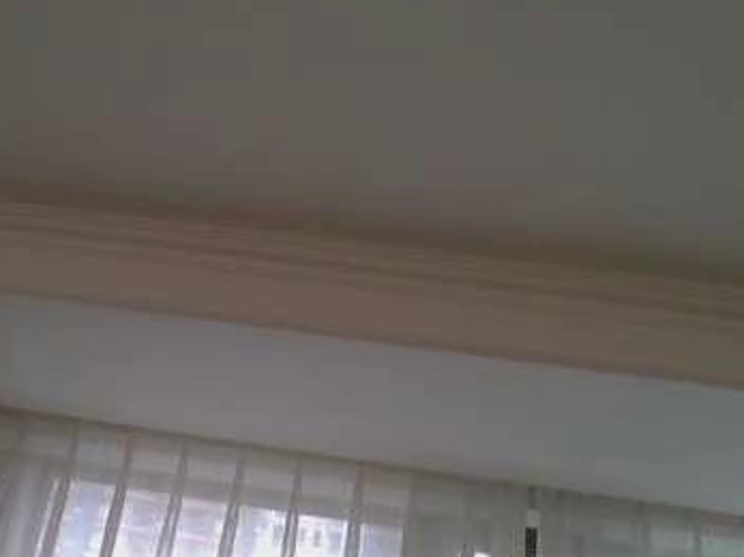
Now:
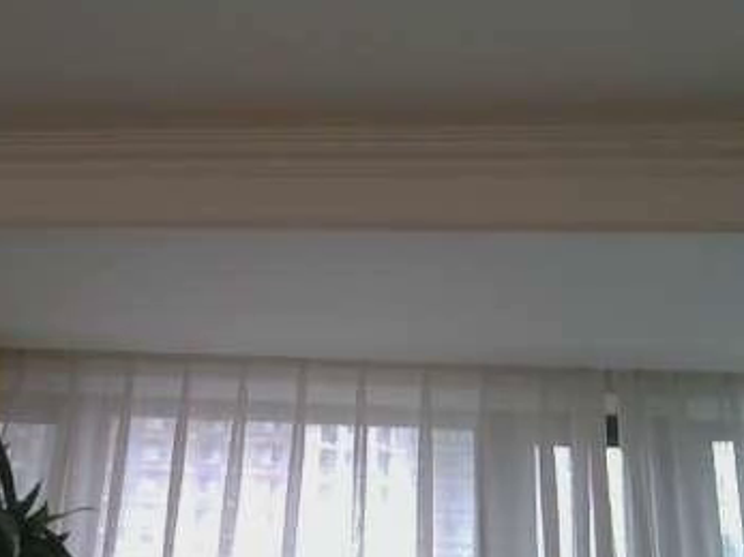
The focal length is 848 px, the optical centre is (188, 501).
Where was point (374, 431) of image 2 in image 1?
[305, 520]
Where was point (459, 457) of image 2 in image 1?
[385, 552]
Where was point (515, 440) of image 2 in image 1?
[439, 542]
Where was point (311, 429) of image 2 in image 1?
[245, 511]
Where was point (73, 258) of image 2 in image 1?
[26, 324]
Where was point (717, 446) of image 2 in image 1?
out of view
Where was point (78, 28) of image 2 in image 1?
[50, 115]
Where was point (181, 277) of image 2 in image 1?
[128, 354]
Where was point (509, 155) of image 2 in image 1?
[443, 277]
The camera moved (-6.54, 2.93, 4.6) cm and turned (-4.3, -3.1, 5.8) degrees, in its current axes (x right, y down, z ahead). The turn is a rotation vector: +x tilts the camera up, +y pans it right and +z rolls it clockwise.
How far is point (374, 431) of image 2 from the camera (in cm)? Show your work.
Match in image 1: (305, 520)
Lens distortion: small
With the camera's turn undone = (305, 520) rotated by (4.3, 3.1, -5.8) degrees = (350, 442)
Parallax in x = 350 - 374 = -24 px
Pixels from centre = 350 - 188 = 162 px
Depth = (focal length × move right - pixels from centre × move ahead) / parallax = (848 × (-6.54) - 162 × 4.6) / (-24) = (-5545.92 - 745.2) / (-24) = -6291.12 / (-24) = 262.1 cm
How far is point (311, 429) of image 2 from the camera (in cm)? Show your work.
Match in image 1: (245, 511)
Lens distortion: small
With the camera's turn undone = (245, 511) rotated by (4.3, 3.1, -5.8) degrees = (289, 439)
Parallax in x = 289 - 311 = -22 px
Pixels from centre = 289 - 188 = 101 px
Depth = (focal length × move right - pixels from centre × move ahead) / parallax = (848 × (-6.54) - 101 × 4.6) / (-22) = (-5545.92 - 464.6) / (-22) = -6010.52 / (-22) = 273.2 cm
